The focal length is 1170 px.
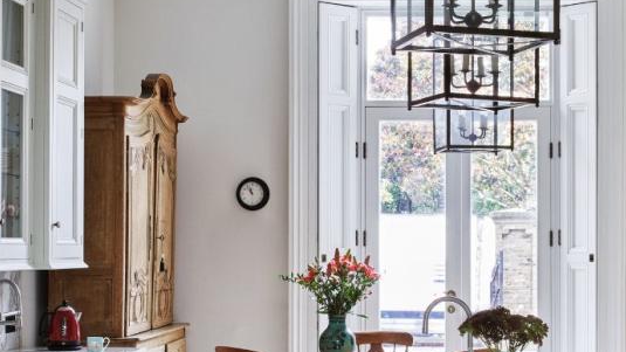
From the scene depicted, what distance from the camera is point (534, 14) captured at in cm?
267

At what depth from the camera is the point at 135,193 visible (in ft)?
21.3

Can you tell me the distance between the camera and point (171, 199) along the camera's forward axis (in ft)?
23.6

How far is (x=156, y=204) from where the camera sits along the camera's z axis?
686 centimetres

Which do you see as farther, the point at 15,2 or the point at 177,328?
the point at 177,328

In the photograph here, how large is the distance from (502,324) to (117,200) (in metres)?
3.10

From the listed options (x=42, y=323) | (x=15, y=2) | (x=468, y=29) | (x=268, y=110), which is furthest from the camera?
(x=268, y=110)

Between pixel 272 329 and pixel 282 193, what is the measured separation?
0.84 metres

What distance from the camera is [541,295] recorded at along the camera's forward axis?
291 inches

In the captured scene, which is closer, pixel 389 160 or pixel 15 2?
pixel 15 2

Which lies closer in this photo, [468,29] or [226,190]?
[468,29]

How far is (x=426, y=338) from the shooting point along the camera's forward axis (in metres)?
7.53

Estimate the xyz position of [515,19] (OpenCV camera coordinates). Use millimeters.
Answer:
(460, -358, 2642)

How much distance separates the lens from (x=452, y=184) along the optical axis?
757cm

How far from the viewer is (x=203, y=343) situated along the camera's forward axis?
7.42 meters

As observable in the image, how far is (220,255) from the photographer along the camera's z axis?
743cm

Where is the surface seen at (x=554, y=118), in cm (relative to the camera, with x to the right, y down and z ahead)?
(156, -37, 749)

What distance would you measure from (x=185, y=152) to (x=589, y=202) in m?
2.54

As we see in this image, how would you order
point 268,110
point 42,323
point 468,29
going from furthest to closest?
point 268,110, point 42,323, point 468,29

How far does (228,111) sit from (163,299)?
4.13 ft

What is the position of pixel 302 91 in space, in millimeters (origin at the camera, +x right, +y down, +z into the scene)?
(-60, -520, 7320)

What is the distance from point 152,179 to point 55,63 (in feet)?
4.41

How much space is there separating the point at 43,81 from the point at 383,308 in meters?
2.94
